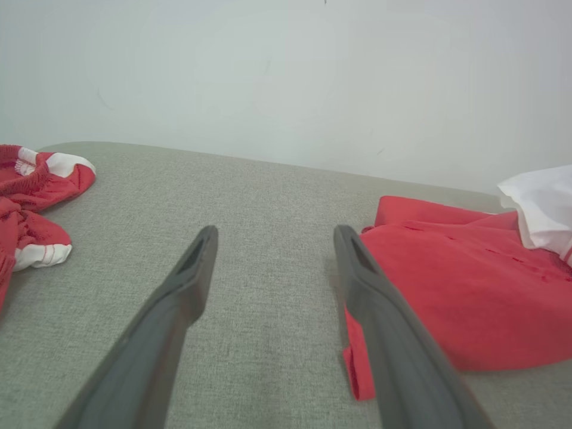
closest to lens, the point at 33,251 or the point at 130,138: The point at 33,251.
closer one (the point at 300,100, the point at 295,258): The point at 295,258.
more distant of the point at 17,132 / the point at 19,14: The point at 17,132.
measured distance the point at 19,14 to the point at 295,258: 681 millimeters.
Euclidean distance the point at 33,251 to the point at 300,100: 517 millimeters.
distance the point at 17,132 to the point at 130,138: 252 millimeters.
